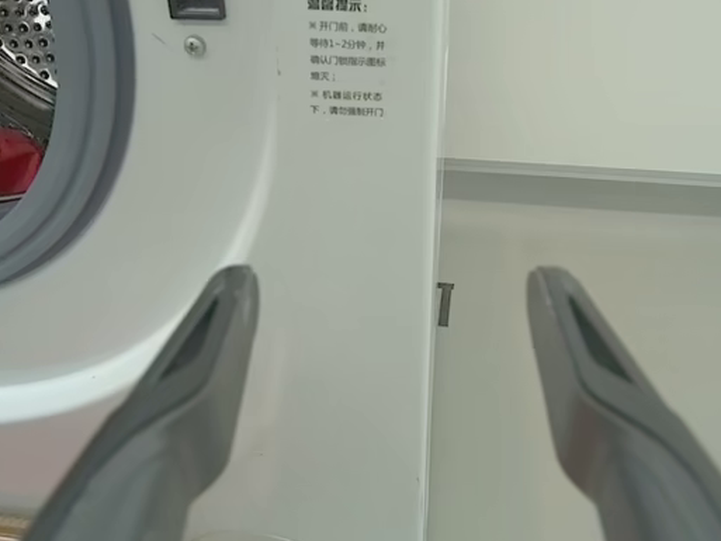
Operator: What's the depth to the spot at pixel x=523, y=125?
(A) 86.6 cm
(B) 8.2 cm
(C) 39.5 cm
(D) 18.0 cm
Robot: A
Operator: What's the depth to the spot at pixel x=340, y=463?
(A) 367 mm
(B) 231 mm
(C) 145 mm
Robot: A
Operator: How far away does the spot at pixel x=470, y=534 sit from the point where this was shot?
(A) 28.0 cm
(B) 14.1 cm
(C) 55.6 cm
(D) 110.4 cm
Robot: C
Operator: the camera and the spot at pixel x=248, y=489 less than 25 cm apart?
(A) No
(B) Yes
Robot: A
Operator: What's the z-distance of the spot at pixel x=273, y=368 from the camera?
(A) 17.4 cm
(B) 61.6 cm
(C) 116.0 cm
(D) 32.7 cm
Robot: D
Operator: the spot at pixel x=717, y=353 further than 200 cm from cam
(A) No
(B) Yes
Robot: A
